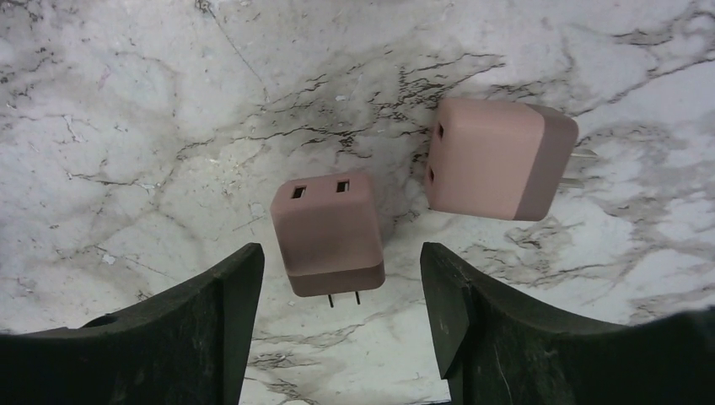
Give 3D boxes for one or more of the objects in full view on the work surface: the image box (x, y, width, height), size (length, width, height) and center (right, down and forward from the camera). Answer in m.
- pink usb wall charger: [271, 172, 114, 133]; [0.044, 0.039, 0.028]; [-0.011, 0.012, 0.156] m

